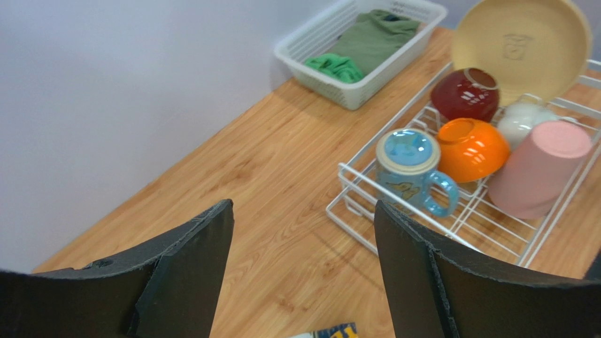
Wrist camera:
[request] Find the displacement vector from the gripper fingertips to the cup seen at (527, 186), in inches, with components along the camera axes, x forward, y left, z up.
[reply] (10.1, -11.8, 0.0)
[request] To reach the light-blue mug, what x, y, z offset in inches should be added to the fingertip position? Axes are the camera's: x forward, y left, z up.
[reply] (10.4, -5.5, 1.9)
